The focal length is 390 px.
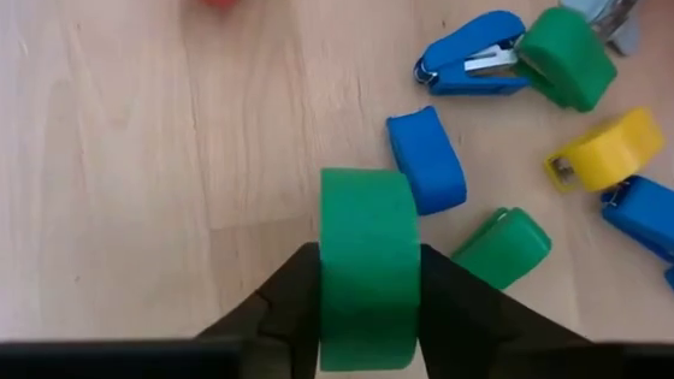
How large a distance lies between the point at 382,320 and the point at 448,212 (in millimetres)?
74

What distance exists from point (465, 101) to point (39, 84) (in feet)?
0.552

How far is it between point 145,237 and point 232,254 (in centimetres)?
3.5

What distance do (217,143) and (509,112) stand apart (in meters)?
0.116

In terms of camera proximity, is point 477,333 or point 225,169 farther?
point 225,169

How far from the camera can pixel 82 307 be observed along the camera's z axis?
0.148m

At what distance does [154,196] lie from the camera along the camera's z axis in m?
0.151

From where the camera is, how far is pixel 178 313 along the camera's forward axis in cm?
14.9

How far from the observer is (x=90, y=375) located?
32 millimetres

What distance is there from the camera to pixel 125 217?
0.150 meters

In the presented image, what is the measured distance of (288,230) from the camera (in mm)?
152

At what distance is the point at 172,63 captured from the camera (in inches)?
6.04

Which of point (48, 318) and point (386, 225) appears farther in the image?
point (48, 318)

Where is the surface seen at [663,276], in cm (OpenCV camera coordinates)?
(13.1, 3.5, 15.5)

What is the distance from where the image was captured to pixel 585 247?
0.508 feet

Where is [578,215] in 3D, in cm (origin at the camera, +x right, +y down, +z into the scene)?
(9.6, 1.1, 15.5)

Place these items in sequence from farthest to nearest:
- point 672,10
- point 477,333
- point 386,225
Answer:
point 672,10 → point 386,225 → point 477,333

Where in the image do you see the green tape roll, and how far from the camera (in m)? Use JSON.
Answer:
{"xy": [367, 267], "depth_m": 0.091}
